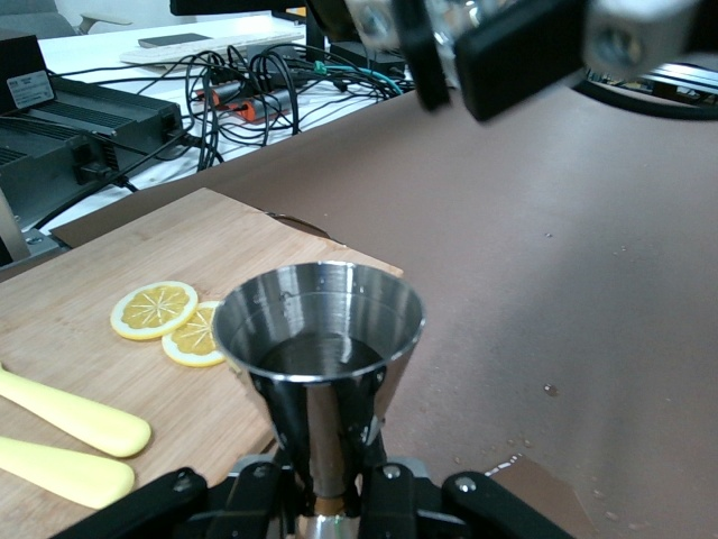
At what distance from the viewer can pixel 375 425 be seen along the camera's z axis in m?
0.10

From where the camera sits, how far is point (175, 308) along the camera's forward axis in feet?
1.03

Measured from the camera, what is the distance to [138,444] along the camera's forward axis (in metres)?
0.23

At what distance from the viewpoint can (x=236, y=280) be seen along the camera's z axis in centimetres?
35.4

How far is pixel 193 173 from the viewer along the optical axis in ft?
1.72

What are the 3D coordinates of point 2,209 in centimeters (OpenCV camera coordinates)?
(-27.6, -4.9, 33.0)

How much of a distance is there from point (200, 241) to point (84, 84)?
362 millimetres

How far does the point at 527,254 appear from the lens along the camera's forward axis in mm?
462

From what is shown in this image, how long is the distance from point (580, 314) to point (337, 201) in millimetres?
280

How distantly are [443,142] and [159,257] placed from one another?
479mm

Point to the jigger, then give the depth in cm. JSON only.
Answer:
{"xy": [320, 359], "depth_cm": 11.7}

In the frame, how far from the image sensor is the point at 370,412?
0.10 m

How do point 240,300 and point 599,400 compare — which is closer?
point 240,300

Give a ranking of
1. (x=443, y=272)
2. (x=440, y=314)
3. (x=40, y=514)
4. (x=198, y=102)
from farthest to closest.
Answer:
(x=198, y=102), (x=443, y=272), (x=440, y=314), (x=40, y=514)

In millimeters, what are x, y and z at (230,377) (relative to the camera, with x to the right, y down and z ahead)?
(-85, 67, 278)

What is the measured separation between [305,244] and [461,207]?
0.719 feet

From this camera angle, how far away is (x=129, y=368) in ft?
0.90

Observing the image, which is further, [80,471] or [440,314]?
[440,314]
